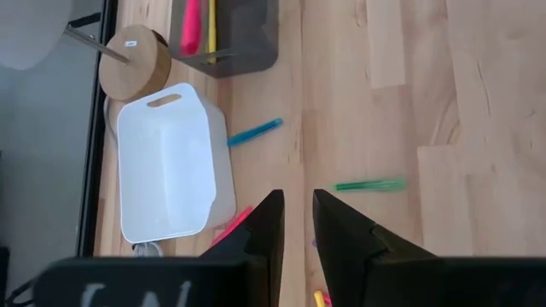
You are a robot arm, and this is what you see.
1. How much distance separates the camera from the spot at (102, 97)? Answer in centimetres.
53.2
2. Does the spot at (318, 66) lie beyond 20 cm of the camera?
yes
3. Length of the straight line joining the spot at (318, 66) and the spot at (460, 15)? Answer in centimetres.
17.8
4. How far are the spot at (258, 241) and the spot at (114, 193) from each other? Answer in centimetres.
51.5
5. What's the depth to the spot at (20, 157)? Answer in centimetres.
176.5
6. Tell me which of the spot at (460, 15) and the spot at (258, 241) is more distant from the lens.
spot at (460, 15)
7. Estimate depth: the spot at (206, 149). Answer in centimetres.
42.8
8. What distance is the spot at (114, 193) from the camera at? Answer in centimetres.
49.2
